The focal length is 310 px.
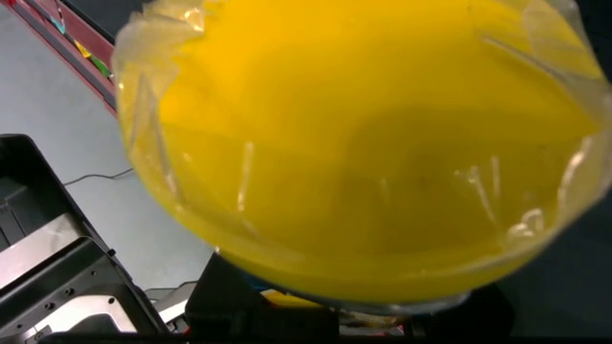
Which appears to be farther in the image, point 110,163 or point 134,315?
point 110,163

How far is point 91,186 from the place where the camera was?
1398 mm

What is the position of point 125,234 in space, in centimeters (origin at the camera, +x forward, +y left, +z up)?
(133.4, 75.7, -25.9)

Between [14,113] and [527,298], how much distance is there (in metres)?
2.00

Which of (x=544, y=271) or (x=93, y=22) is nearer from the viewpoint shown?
(x=544, y=271)

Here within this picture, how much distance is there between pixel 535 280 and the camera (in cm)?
24.0

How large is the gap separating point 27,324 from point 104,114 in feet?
4.28

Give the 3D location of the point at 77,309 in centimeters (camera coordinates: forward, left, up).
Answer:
(41.1, 29.6, -17.7)

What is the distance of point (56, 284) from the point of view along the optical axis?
0.43 meters

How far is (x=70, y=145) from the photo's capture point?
1428 millimetres

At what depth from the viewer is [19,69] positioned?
1.54 m

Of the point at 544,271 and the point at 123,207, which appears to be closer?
the point at 544,271

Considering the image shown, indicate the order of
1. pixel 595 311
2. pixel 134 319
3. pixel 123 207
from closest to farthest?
pixel 595 311 → pixel 134 319 → pixel 123 207

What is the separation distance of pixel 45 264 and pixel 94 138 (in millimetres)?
1208

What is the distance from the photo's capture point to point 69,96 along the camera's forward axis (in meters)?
1.50

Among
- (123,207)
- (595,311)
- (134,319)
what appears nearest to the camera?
(595,311)

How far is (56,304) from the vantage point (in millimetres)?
417

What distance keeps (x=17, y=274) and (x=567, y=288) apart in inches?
24.41

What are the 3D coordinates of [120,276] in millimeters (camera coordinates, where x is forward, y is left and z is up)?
(433, 252, -142)

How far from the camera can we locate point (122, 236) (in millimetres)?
1332

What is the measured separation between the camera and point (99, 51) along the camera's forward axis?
43.5cm

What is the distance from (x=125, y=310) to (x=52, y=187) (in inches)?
9.51

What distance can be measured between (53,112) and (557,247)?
6.170ft
